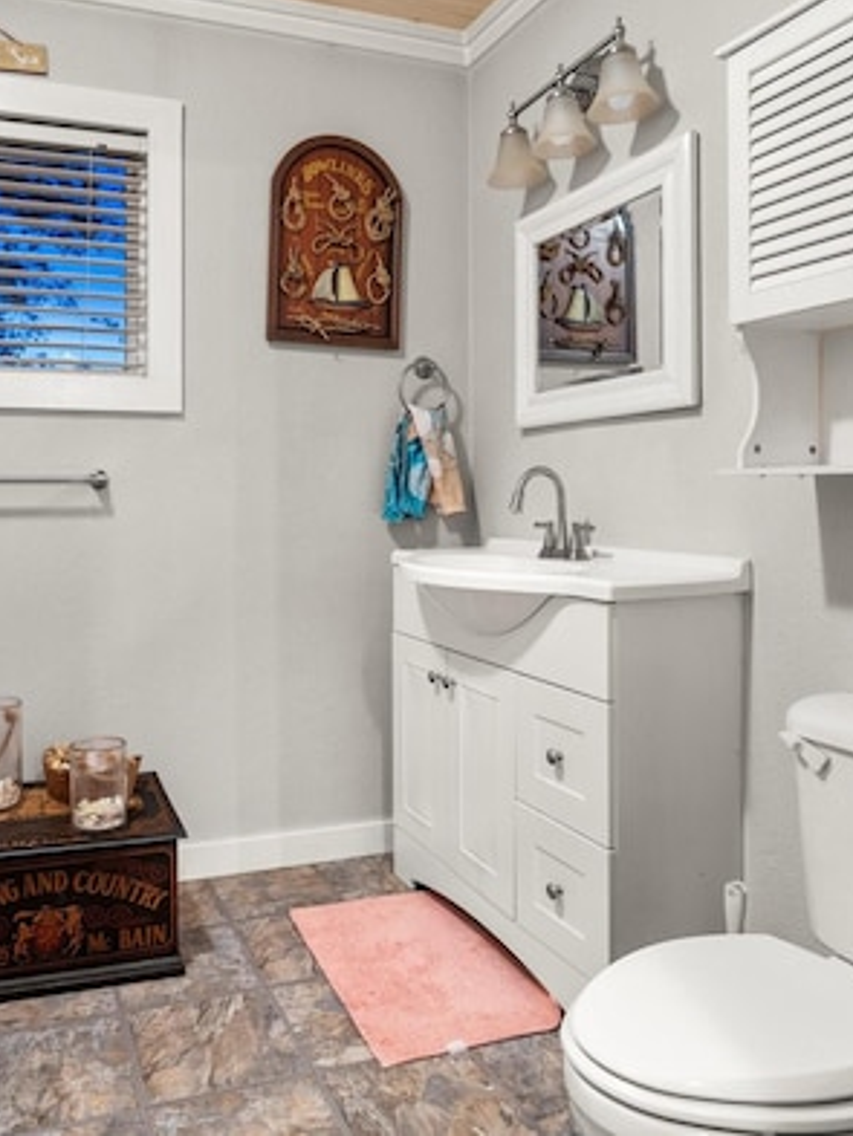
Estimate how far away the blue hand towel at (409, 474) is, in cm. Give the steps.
Edge pixels: (405, 411), (398, 524)
Actual size ≈ 32.9 cm
Size in the image = sqrt((405 - 398)^2 + (524 - 411)^2) = 113 px
Focal length ≈ 960 px
Depth = focal length * actual size / size in the image = 960 * 32.9 / 113 = 279.5 cm
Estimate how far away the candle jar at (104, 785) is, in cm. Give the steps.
Edge pixels: (100, 737), (100, 832)
Actual size ≈ 22.1 cm
Size in the image = 832 - 737 = 95 px
Depth = focal length * actual size / size in the image = 960 * 22.1 / 95 = 223.3 cm
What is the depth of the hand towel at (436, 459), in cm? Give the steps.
Edge pixels: (429, 407), (452, 516)
Actual size ≈ 32.5 cm
Size in the image = sqrt((452 - 429)^2 + (516 - 407)^2) = 111 px
Depth = focal length * actual size / size in the image = 960 * 32.5 / 111 = 281.1 cm
